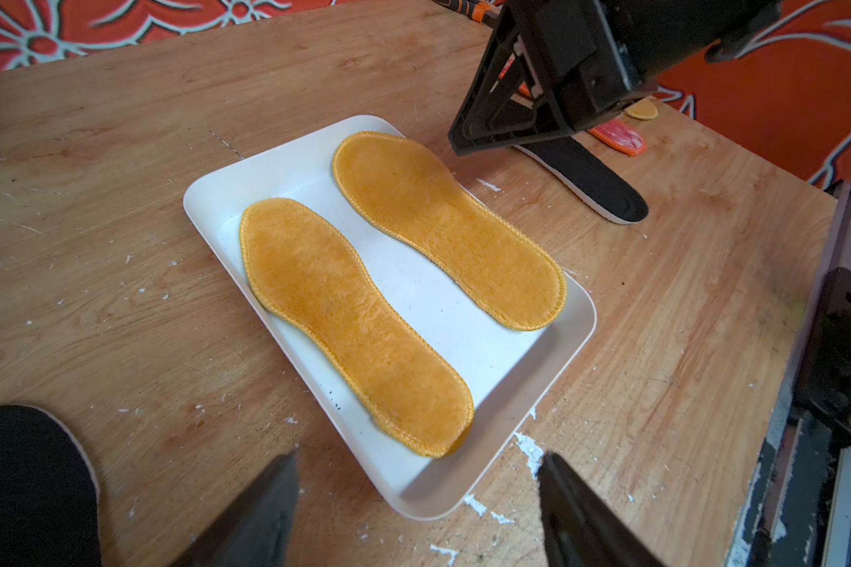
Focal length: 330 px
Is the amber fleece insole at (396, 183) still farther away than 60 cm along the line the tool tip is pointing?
No.
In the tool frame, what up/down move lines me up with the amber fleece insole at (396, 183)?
Go 0.027 m up.
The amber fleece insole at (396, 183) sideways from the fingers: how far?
About 0.015 m left.
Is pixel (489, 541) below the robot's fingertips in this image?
Yes.
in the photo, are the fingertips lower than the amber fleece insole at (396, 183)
Yes.
